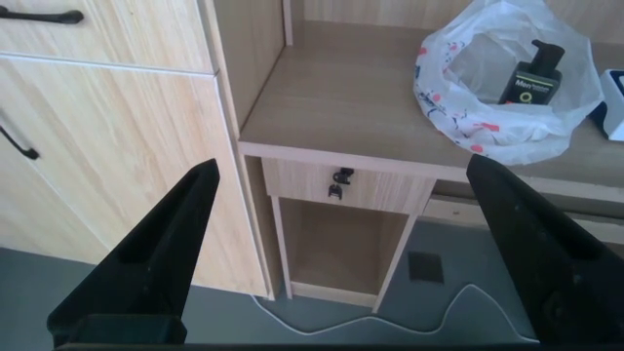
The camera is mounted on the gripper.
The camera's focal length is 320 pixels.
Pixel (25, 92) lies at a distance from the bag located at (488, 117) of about 0.681 metres.
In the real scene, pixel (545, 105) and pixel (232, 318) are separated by 0.921 metres, point to point.
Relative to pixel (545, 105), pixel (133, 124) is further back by 0.065 metres.
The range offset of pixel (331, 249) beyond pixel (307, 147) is 0.498 metres.
